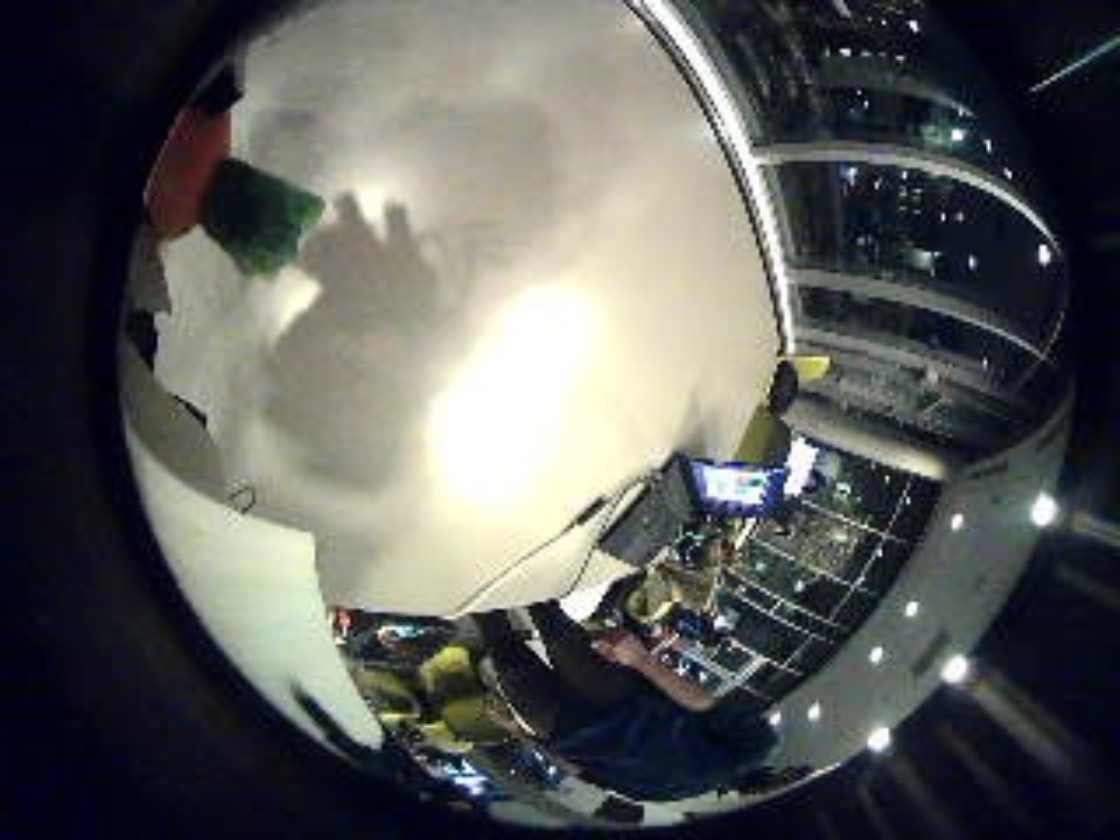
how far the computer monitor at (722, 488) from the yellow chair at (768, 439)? 65.1 cm
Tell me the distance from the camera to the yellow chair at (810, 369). 178.3 cm
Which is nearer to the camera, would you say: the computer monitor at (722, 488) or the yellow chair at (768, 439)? The computer monitor
